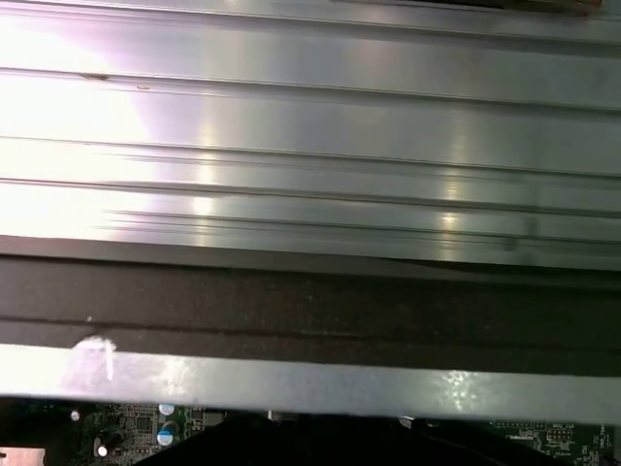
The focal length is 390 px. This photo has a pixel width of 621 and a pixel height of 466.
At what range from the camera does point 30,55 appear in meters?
0.221

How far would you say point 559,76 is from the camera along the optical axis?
228 mm

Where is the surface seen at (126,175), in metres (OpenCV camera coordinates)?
(-0.109, -0.037, 0.226)

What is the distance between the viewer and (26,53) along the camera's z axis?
0.221m

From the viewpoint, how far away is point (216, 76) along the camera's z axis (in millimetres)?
224

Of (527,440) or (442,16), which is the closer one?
(527,440)

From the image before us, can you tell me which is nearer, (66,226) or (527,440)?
(527,440)

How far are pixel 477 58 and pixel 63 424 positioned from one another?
0.984 feet

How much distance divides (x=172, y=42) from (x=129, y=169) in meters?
0.079

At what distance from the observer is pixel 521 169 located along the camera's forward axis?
8.92 inches

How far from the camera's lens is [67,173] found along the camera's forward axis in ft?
0.734

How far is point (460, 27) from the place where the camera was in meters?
0.229

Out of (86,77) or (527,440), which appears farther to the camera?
(86,77)

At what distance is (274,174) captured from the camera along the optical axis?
230mm

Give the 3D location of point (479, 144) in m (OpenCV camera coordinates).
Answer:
(0.102, -0.057, 0.230)

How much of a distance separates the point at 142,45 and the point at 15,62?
2.91 inches

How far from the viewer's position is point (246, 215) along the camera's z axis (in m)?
0.227

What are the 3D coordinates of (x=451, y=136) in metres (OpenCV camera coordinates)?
(0.085, -0.061, 0.229)

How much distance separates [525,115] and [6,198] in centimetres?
31.1

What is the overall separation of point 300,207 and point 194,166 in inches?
2.68

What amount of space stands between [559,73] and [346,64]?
128 millimetres
